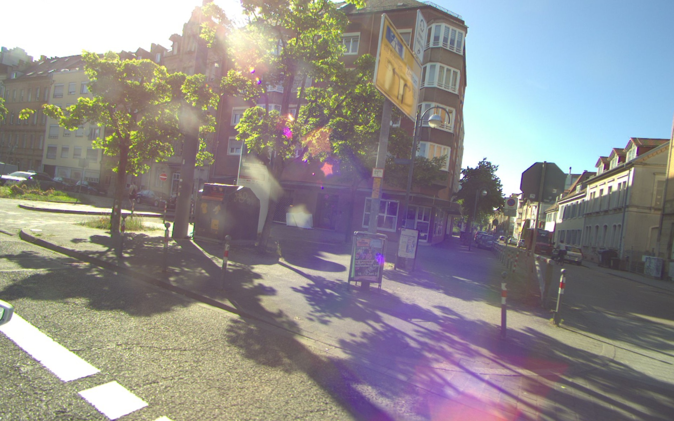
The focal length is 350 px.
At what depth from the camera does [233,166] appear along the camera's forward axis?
31982 millimetres

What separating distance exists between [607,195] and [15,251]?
40.7m

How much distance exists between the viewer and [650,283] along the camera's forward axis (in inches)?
767

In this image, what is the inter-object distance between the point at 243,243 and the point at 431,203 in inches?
613

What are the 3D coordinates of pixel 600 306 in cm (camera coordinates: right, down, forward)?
(711, 226, 940)

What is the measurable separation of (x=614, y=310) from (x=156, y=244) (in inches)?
489

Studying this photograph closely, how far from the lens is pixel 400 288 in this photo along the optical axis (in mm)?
8052

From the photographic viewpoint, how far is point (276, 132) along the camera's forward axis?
820 cm

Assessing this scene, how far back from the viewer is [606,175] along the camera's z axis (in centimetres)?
3255

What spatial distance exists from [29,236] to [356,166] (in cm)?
968

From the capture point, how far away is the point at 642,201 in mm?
27091

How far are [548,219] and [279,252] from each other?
59.8 m

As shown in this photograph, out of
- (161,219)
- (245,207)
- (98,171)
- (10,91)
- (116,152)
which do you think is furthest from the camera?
(10,91)

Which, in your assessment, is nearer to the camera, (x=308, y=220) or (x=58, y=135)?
(x=308, y=220)

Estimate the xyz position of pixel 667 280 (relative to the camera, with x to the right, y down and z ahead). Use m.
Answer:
(20.16, 3.59, 21.26)

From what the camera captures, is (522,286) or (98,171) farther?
(98,171)

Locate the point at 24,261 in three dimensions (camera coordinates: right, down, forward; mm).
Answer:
(-5894, 751, 6505)

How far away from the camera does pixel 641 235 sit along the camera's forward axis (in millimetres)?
27055

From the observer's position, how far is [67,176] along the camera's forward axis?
46.3 m

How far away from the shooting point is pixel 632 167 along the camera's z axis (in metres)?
27.7

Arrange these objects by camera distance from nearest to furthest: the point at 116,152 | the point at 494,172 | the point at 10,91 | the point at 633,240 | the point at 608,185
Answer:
the point at 116,152
the point at 633,240
the point at 608,185
the point at 494,172
the point at 10,91

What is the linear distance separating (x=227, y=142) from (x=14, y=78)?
156 ft

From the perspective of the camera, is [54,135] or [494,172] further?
[54,135]
